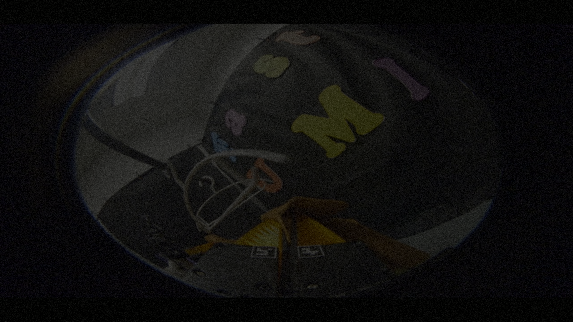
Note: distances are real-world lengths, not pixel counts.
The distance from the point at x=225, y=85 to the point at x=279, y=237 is 37.0 inches.
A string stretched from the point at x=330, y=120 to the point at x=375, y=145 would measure 8.9 inches.
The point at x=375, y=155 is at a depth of 19.8 inches.
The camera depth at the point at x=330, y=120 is 19.9 inches.
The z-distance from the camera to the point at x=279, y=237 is 3.8 inches.
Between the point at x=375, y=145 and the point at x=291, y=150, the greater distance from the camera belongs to the point at x=291, y=150.
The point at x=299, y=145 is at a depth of 27.0 inches.
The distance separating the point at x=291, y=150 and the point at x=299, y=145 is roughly 2.2 inches.
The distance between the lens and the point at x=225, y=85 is 24.1 inches.
